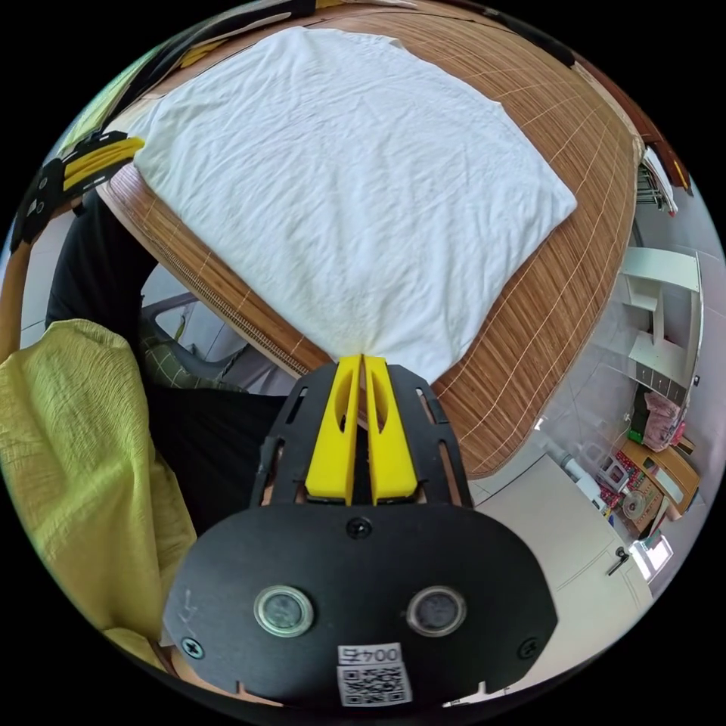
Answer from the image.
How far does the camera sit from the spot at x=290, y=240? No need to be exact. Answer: Somewhere near 13 centimetres.
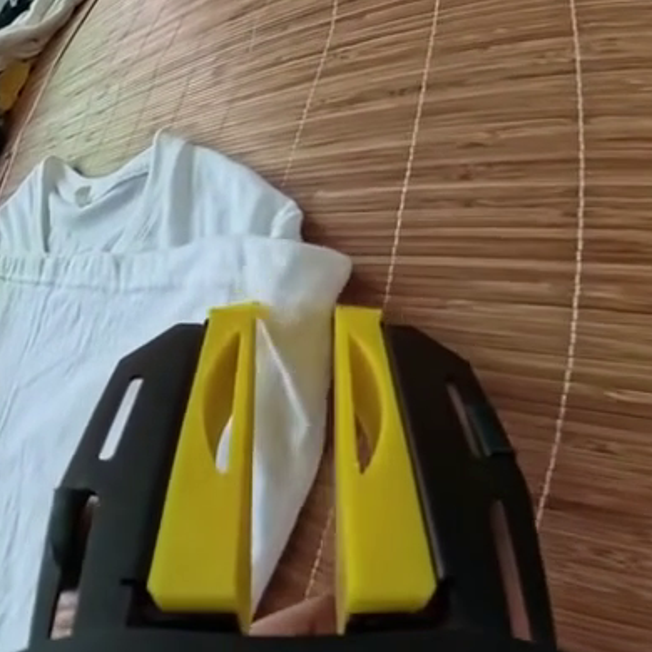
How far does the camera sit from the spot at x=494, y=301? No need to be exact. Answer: Somewhere near 14 centimetres.
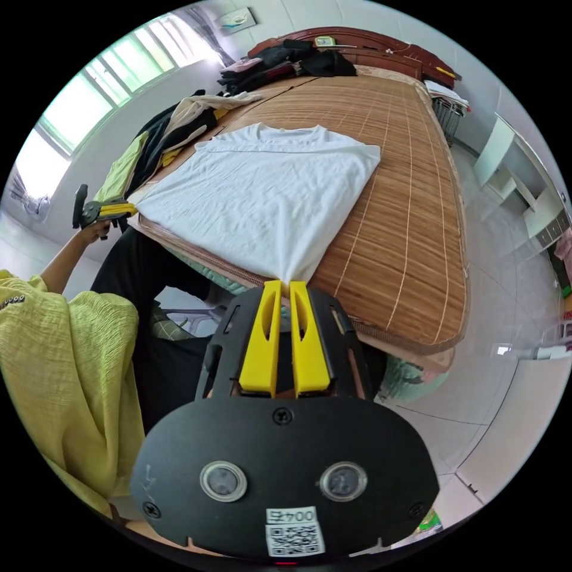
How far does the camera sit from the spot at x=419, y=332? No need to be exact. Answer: Somewhere near 14 centimetres.
